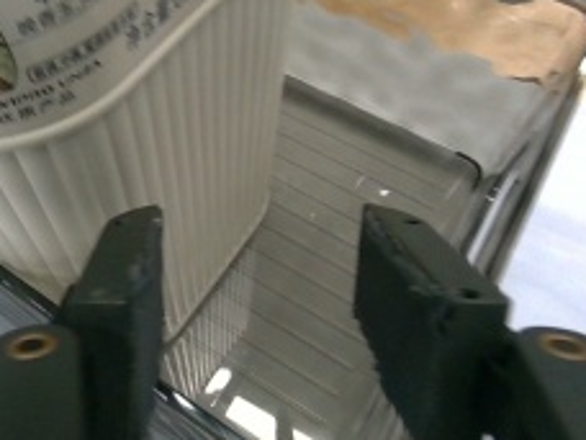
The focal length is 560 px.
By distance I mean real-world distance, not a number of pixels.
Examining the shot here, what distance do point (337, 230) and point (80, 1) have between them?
0.152 m

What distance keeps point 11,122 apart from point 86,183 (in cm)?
1.4

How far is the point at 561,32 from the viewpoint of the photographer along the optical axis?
17.8cm

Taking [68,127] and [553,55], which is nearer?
[68,127]

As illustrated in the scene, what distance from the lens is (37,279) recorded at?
0.107 metres

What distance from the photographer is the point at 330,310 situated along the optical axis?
0.636 feet

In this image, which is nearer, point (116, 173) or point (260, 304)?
point (116, 173)

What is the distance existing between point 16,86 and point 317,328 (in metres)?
0.140

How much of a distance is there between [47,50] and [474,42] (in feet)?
0.528

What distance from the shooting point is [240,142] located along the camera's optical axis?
14.8cm

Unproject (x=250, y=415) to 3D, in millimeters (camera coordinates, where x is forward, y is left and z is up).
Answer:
(173, 14, -61)

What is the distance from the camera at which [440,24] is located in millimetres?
195

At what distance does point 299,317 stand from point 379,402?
1.42 inches

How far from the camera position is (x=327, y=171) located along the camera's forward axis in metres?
0.222

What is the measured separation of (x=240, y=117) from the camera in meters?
0.139

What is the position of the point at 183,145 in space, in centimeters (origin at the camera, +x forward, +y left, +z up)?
(10.0, 2.0, 1.4)

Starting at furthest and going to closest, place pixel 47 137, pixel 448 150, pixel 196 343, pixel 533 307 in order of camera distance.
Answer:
pixel 448 150, pixel 533 307, pixel 196 343, pixel 47 137

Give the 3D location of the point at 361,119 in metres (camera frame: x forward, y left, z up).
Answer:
(0.236, -0.027, 0.041)

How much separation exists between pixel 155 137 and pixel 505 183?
4.62 inches

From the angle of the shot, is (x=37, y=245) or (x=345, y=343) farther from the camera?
(x=345, y=343)

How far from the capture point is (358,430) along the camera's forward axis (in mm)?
175

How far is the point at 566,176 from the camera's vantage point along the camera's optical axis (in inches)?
9.21

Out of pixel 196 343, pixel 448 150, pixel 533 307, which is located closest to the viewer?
pixel 196 343
